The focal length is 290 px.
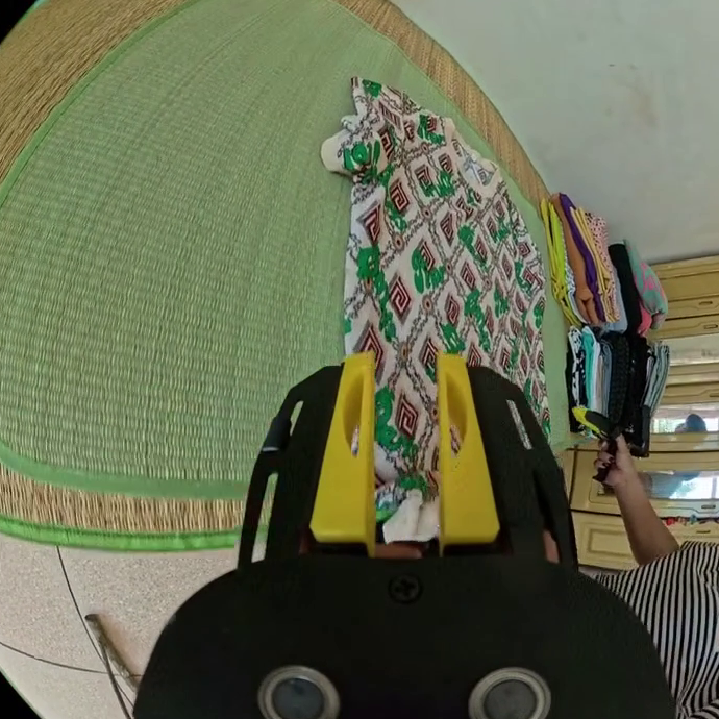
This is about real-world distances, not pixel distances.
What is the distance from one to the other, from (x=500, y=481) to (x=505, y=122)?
43.17 inches

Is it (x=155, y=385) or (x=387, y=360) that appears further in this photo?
(x=387, y=360)

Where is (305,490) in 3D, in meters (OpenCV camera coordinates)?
(-0.015, 0.034, 0.072)

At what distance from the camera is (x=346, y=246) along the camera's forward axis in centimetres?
30.3

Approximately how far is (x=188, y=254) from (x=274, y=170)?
12.5 centimetres

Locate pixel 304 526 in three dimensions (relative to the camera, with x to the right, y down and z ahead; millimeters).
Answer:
(-14, 40, 64)

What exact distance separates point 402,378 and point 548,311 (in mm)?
654

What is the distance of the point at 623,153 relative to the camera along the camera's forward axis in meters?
0.602

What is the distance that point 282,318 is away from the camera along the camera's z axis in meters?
0.257

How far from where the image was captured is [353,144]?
291mm

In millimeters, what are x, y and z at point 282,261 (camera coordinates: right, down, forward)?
(-72, -89, 259)

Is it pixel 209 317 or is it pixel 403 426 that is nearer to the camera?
pixel 209 317

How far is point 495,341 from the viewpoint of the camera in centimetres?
48.8

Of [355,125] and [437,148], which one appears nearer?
[355,125]

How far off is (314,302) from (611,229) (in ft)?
5.109

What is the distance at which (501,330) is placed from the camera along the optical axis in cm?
50.7

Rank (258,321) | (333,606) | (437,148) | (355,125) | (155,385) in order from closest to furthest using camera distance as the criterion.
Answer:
(333,606), (155,385), (258,321), (355,125), (437,148)

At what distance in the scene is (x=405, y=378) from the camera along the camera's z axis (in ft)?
1.079

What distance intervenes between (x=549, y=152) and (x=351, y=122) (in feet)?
3.020

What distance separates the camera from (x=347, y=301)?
0.969ft

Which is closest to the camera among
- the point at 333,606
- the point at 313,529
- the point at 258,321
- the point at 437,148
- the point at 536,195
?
the point at 333,606

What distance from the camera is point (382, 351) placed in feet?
1.024

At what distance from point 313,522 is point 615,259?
1.502 meters
